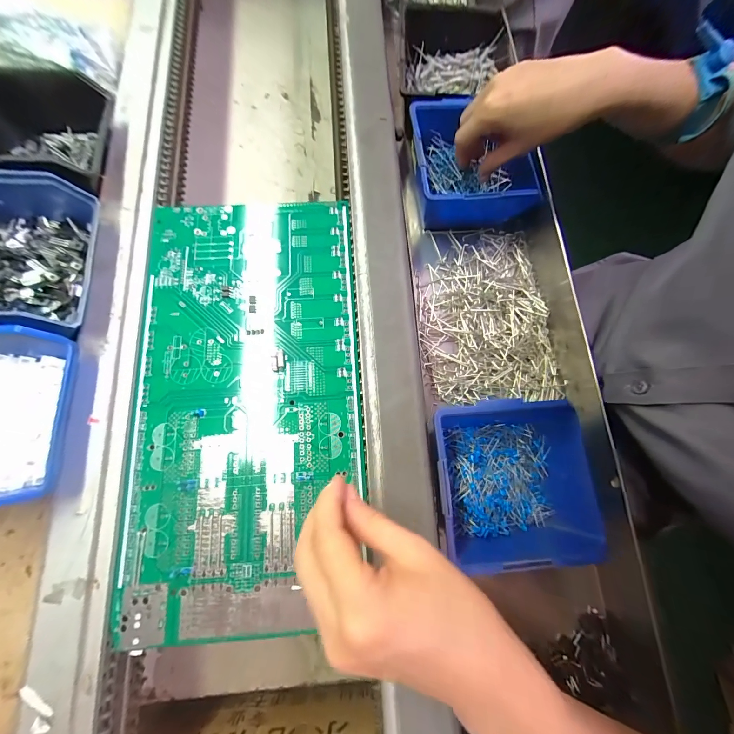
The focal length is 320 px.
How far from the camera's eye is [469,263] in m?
0.352

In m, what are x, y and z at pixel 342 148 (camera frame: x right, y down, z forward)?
(-0.026, -0.233, 0.337)

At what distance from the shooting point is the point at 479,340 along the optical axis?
327 mm

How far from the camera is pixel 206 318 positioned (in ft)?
0.923

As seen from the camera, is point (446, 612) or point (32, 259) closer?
point (446, 612)

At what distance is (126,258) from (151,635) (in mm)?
300

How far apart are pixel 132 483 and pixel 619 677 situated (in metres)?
0.422

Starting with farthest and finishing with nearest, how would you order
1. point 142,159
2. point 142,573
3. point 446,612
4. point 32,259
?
point 142,159, point 32,259, point 142,573, point 446,612

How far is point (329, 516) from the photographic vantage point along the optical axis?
16.4cm

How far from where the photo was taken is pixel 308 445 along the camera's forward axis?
0.260m

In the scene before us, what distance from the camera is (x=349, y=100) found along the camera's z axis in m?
0.341

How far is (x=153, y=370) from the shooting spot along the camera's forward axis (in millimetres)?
269

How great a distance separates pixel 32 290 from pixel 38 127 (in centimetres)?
18.7

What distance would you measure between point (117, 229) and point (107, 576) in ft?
0.945

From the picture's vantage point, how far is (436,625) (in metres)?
0.138

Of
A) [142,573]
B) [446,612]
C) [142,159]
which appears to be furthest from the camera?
[142,159]

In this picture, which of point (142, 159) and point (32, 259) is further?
point (142, 159)

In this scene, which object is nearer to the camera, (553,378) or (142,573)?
(142,573)

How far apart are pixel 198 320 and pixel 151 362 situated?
0.052m

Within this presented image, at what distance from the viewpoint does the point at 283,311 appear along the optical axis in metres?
0.286

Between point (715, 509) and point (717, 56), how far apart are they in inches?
13.27

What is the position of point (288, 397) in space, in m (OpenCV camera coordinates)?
(-0.067, 0.026, 0.267)

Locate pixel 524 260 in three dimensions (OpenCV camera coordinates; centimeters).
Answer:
(17.9, -12.1, 36.0)
